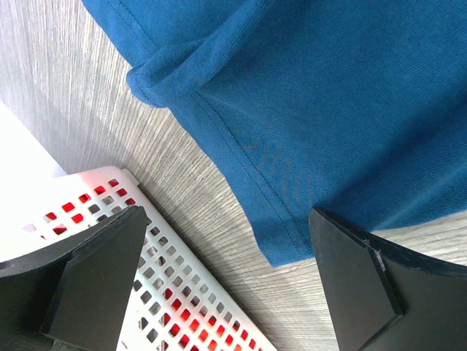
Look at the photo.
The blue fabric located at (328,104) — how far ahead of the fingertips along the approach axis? About 11 mm.
